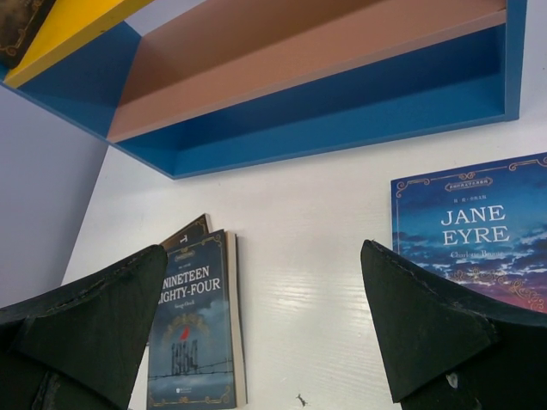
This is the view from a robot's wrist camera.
Prompt: From this vantage point, how far off is point [324, 340]? In centimeters, please. Digits only.
Response: 35.4

Prompt: 100 centimeters — is point [300, 100] closer than that to the camera? Reply YES or NO.
Response: YES.

Prompt: Tell me the distance from the camera to point [279, 165]. In centimeters, please. Digits only.
Response: 47.9

Prompt: Between point [136, 388] and point [192, 103], which is at greater depth?
Response: point [136, 388]

Prompt: Camera-to-point [452, 344] range? In centimeters, please. Digits only.
Response: 7.3

Prompt: distance between point [52, 339] and point [136, 388]? In centimeters, please. Digits only.
Response: 47.3

Prompt: If I'm looking through this camera, how far away is point [52, 339]? In centimeters, please. Digits only.
Response: 7.3

Prompt: Between point [279, 165] and point [324, 340], how far is it? In centimeters, please. Digits only.
Response: 23.9

